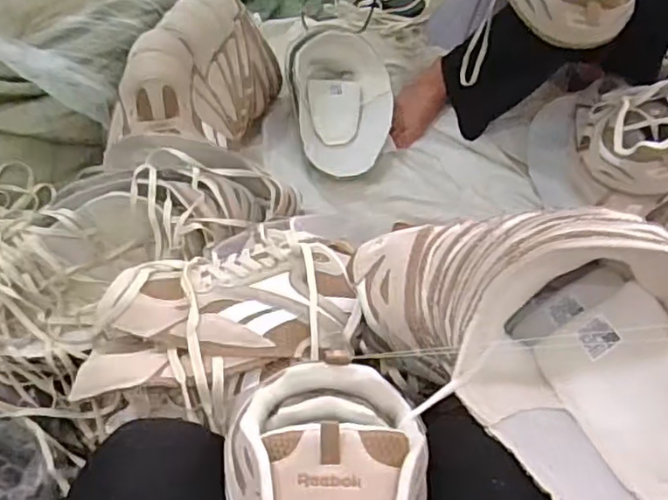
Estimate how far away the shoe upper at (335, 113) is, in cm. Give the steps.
Edge pixels: (331, 30), (357, 176)
True size ≈ 25.2 cm
Size in the image = sqrt((357 - 331)^2 + (176 - 30)^2) = 148 px
Focal length ≈ 620 px
Distance = focal length * true size / size in the image = 620 * 25.2 / 148 = 105.6 cm
